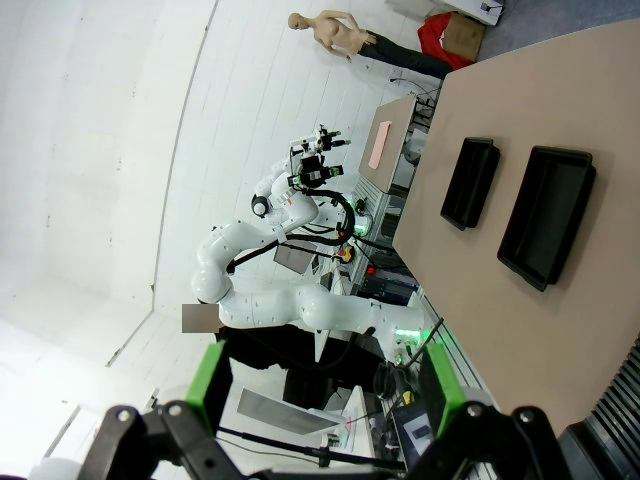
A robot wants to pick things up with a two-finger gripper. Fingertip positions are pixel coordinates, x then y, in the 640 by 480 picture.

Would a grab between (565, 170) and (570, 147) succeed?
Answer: Yes

